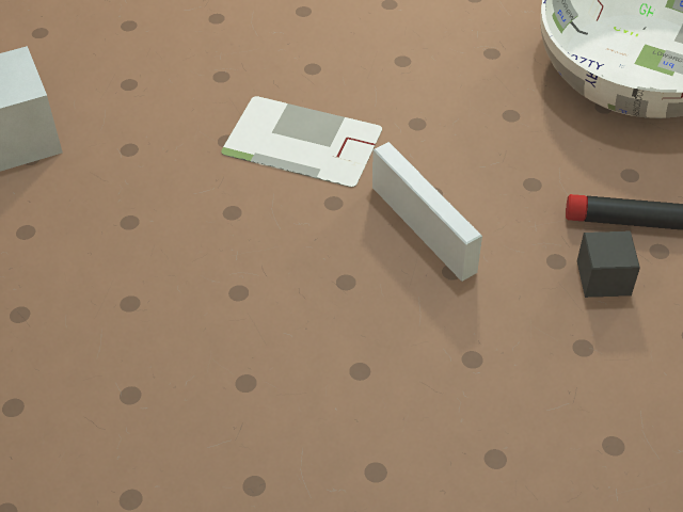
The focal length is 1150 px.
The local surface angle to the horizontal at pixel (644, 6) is 42 degrees.
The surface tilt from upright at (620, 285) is 0 degrees.
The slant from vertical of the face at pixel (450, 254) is 0 degrees.
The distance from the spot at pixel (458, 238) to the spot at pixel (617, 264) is 8.4cm.
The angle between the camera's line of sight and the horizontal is 51 degrees.
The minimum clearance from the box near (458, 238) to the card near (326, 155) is 0.9cm.
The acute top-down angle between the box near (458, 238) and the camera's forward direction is 34 degrees.
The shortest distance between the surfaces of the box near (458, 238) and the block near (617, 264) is 5.6cm.
